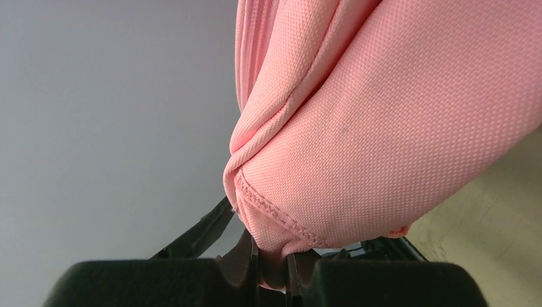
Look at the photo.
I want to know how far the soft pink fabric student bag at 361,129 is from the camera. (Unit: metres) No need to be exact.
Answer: 0.08
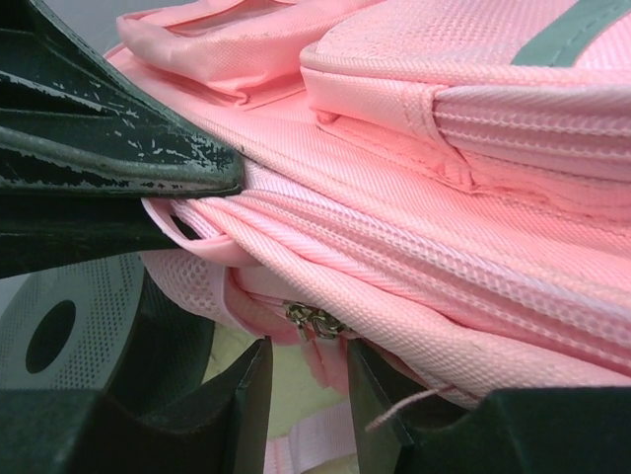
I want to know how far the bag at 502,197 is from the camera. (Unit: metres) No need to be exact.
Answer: 0.08
